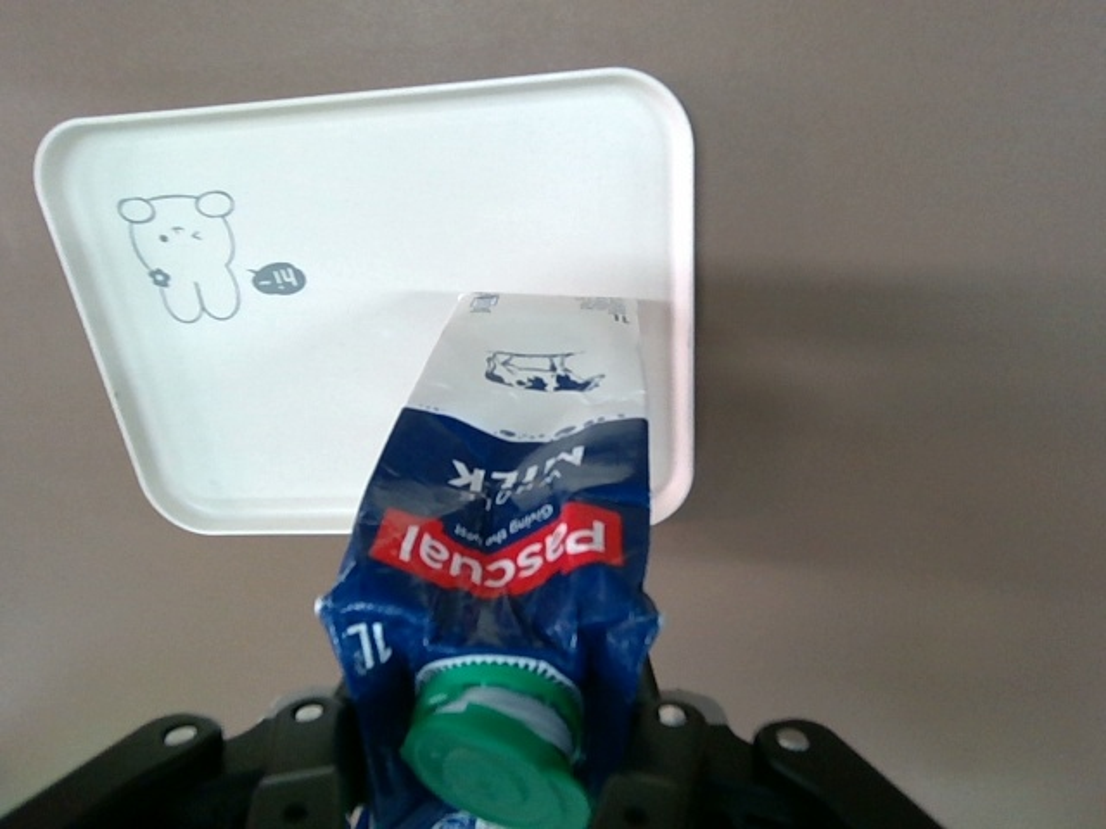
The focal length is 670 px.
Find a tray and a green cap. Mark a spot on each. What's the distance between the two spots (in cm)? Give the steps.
Tray: pixel (270, 259), depth ≈ 33.0 cm
Green cap: pixel (470, 752), depth ≈ 10.2 cm
Difference in the image plane ≈ 18.3 cm
Depth difference = 33.0 − 10.2 = 22.8 cm
Total distance = √(difference in the image plane² + depth difference²) = √(18.3² + 22.8²) = 29.2 cm
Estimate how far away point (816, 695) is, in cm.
40.0
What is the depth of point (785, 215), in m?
0.300
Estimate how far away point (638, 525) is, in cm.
12.8
